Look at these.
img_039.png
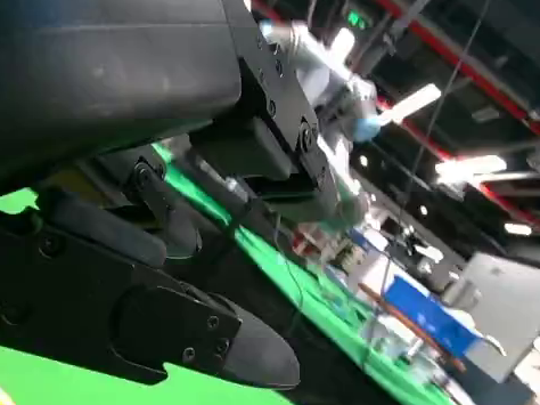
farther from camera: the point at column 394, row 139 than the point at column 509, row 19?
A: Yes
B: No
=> A
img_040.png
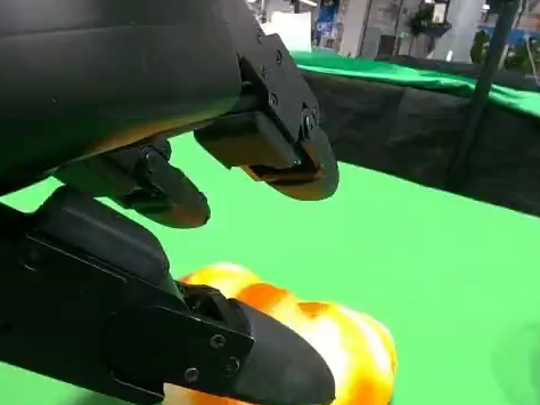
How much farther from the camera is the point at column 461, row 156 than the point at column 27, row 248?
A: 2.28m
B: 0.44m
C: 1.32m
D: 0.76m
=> D
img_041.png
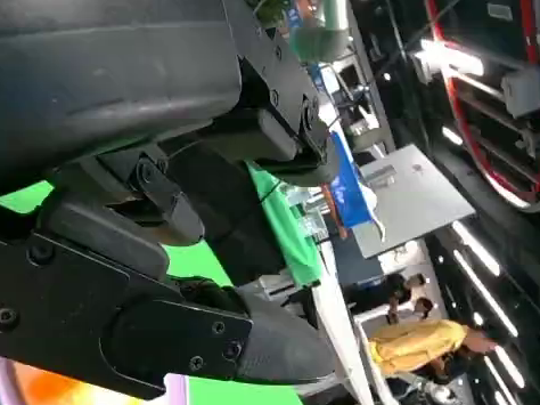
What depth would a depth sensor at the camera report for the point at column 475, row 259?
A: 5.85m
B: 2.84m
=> A
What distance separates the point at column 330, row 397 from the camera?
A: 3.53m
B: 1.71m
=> A
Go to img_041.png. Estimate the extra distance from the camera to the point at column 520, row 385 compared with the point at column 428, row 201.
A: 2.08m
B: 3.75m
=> B
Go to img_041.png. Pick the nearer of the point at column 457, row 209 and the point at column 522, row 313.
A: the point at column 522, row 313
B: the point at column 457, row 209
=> B
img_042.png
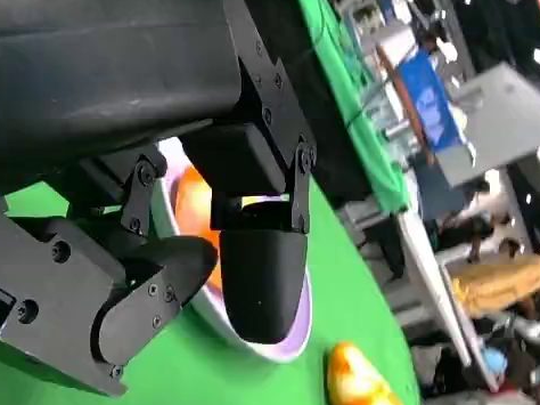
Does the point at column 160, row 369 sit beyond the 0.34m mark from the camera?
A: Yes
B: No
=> B
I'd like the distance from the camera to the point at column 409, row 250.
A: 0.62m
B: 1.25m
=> B
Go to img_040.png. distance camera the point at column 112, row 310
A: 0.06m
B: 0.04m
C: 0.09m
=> C
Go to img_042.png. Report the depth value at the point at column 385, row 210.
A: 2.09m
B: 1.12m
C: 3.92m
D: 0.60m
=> B
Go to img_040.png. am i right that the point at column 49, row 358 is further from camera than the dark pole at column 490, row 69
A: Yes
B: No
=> B
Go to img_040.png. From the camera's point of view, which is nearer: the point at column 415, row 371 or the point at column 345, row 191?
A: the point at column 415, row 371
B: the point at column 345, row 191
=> A
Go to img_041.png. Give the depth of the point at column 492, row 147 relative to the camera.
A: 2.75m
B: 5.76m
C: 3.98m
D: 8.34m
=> B
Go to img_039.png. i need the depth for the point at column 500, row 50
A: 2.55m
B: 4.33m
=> B
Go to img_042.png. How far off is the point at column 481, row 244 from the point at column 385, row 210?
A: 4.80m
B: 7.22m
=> A
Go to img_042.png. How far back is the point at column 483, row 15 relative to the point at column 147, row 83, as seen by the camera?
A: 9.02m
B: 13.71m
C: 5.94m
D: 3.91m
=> C
